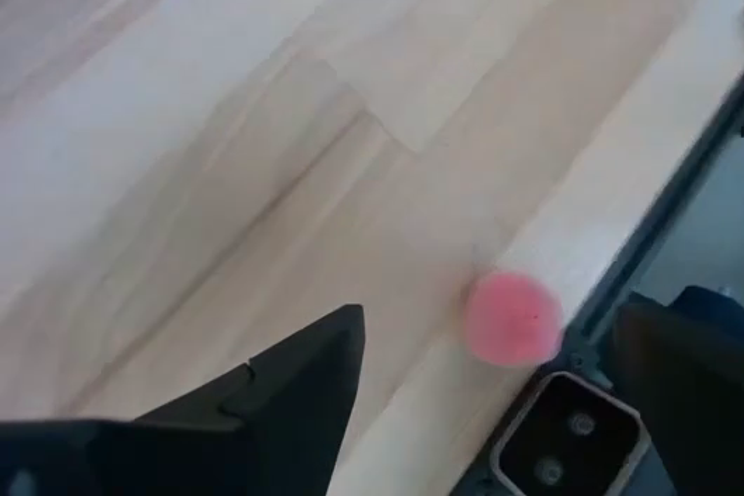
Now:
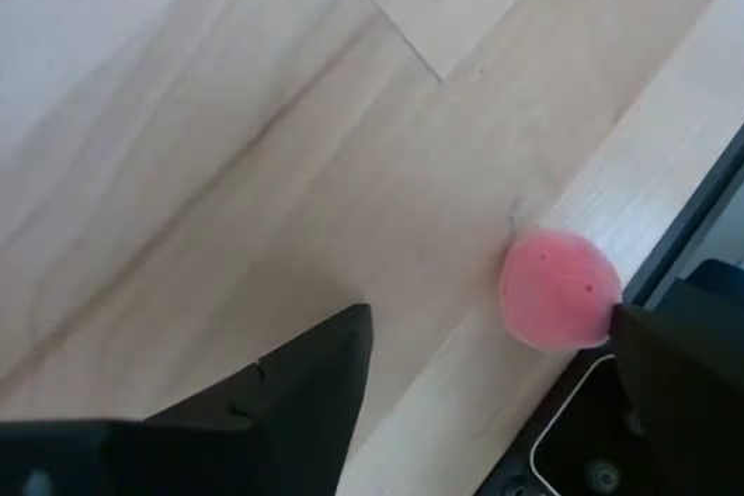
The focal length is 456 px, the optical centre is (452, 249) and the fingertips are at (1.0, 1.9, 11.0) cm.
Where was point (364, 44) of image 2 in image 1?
[352, 133]
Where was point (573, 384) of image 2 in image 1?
[531, 394]
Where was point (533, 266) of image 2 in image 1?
[491, 300]
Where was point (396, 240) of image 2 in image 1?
[381, 279]
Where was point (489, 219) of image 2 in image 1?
[456, 261]
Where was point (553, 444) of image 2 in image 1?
[514, 447]
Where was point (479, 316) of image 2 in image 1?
[449, 339]
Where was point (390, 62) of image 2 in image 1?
[373, 145]
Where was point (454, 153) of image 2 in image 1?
[425, 211]
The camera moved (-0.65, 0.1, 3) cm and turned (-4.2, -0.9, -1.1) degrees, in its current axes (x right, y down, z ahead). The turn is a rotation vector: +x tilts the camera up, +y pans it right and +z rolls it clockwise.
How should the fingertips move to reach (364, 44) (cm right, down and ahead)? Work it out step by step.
Same point in image 1: (352, 133)
Lens distortion: small
Corrected for the turn = (352, 133) rotated by (4.2, 0.9, 1.1) degrees = (360, 95)
Parallax in y = 95 - 44 = 51 px
Pixels from centre = 95 - 249 = -154 px
Depth = (focal length * move down - pixels from centre * move ahead) / parallax = (456 * 0.1 - (-154) * 3) / 51 = (45.6 - (-462)) / 51 = 507.6 / 51 = 10.0 cm
Right of the camera = (x - centre x) * depth / focal length = (364 - 452) * 10.0 / 456 = -1.9 cm
Down from the camera = (y - centre y) * depth / focal length = (44 - 249) * 10.0 / 456 = -4.5 cm
From the fingertips = (right, down, depth) - fingertips = (-1.9, -4.5, 10.0) - (1.0, 1.9, 11.0) = (-2.9, -6.4, -1.0) cm
If I closed now, would that point be between the fingertips? no
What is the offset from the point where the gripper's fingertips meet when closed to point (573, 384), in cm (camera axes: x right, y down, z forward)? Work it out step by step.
Same point in image 1: (531, 394)
Lens distortion: small
Corrected for the turn = (531, 394) rotated by (4.2, 0.9, 1.1) degrees = (534, 360)
Parallax in x = 534 - 573 = -39 px
Pixels from centre = 534 - 452 = 82 px
Depth = (focal length * move right - pixels from centre * move ahead) / parallax = (456 * (-0.65) - 82 * 3) / (-39) = (-296.4 - 246) / (-39) = -542.4 / (-39) = 13.9 cm
Right of the camera = (x - centre x) * depth / focal length = (573 - 452) * 13.9 / 456 = 3.7 cm
Down from the camera = (y - centre y) * depth / focal length = (384 - 249) * 13.9 / 456 = 4.1 cm
From the fingertips = (right, down, depth) - fingertips = (3.7, 4.1, 13.9) - (1.0, 1.9, 11.0) = (2.7, 2.2, 2.9) cm
If I closed now, would that point be between the fingertips? no
